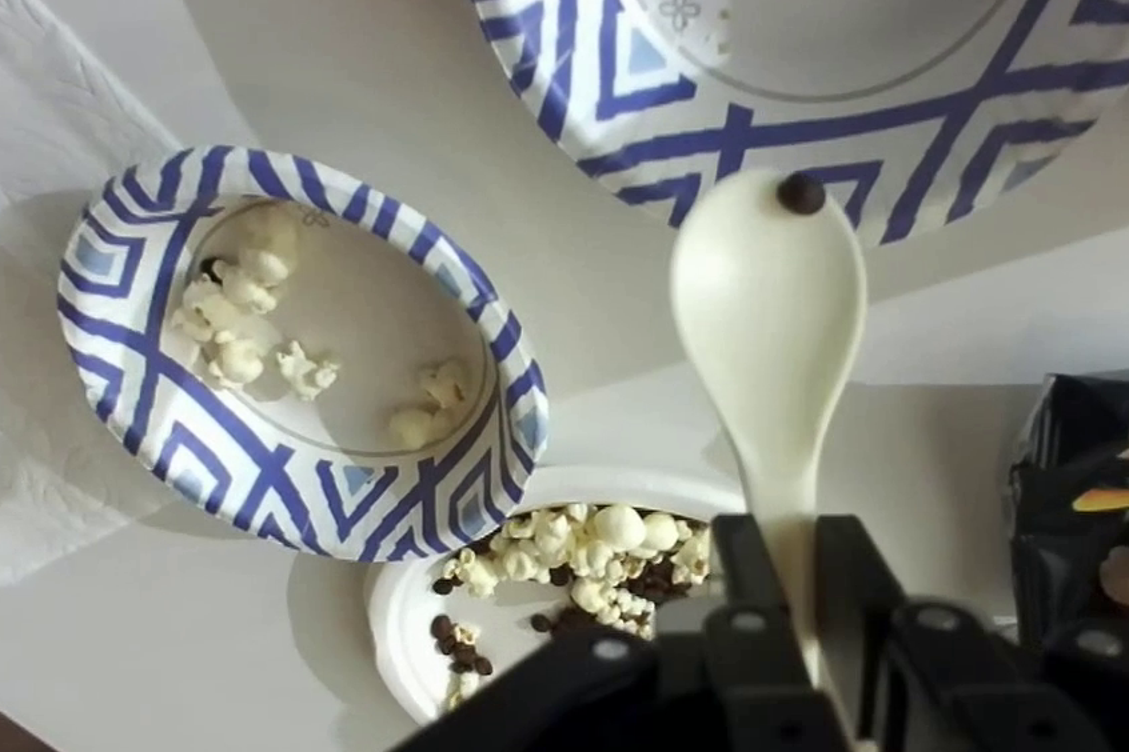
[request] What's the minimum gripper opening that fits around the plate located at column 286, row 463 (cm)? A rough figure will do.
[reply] Approximately 15 cm.
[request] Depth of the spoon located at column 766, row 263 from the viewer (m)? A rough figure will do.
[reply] The depth is 0.17 m.
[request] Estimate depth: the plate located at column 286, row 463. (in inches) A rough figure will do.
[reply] I'd say 14 in.
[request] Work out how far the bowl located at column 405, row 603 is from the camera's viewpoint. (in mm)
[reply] 399 mm from the camera.
